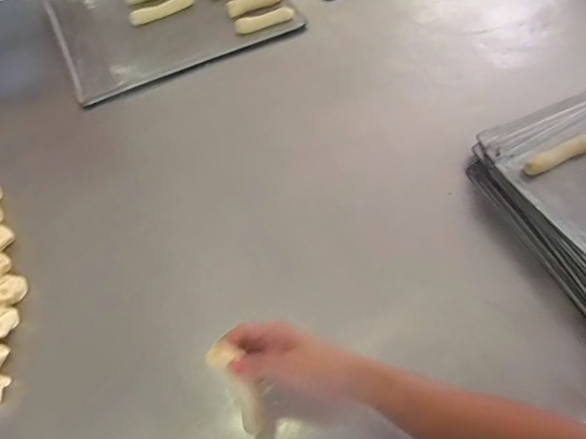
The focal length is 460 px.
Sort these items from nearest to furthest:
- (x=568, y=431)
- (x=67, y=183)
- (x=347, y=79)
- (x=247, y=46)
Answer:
1. (x=568, y=431)
2. (x=67, y=183)
3. (x=347, y=79)
4. (x=247, y=46)

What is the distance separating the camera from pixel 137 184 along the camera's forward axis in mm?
758

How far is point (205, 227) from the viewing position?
74.4 cm

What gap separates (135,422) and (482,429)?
41.0cm

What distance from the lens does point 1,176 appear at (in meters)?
0.743

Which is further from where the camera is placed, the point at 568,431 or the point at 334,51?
the point at 334,51

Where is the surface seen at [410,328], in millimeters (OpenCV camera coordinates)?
(164, 151, 644)

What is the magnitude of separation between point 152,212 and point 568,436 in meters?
0.611

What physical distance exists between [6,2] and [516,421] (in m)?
1.172

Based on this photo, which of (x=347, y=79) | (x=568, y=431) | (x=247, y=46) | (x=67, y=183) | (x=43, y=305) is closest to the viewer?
(x=568, y=431)

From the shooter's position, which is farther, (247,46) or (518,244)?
(247,46)

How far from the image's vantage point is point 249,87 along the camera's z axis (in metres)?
0.818

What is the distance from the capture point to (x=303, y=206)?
72.8 cm

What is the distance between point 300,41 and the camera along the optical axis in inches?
35.45

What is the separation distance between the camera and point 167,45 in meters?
0.926

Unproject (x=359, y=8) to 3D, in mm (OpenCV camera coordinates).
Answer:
(134, -427, 934)

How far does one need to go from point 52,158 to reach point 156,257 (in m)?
0.242

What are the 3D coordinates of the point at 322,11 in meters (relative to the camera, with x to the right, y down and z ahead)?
(0.061, -0.429, 0.953)

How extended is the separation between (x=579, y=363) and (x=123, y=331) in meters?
0.612

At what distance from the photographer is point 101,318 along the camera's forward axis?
67.6 cm

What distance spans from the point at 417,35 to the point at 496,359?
60.0cm

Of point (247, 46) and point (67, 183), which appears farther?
point (247, 46)

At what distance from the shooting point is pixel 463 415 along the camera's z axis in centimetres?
42.0
